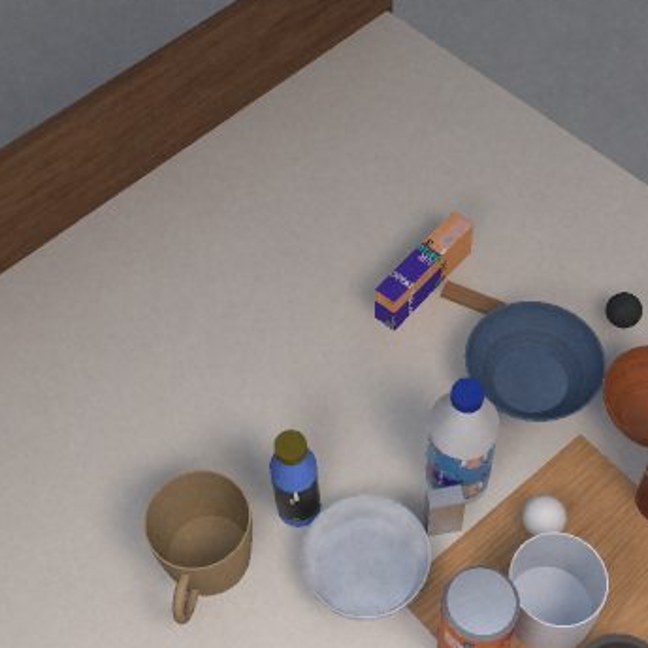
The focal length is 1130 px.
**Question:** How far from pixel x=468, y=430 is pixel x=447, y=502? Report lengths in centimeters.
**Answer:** 8 cm

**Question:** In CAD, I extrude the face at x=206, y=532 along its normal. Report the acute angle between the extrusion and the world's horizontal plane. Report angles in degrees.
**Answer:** 90°

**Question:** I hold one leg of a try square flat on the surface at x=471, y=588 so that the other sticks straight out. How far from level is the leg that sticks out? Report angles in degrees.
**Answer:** 90°

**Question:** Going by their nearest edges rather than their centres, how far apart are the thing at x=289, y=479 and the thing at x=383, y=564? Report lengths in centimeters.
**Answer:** 1 cm

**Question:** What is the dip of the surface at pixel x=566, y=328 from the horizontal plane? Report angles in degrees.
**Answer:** 56°

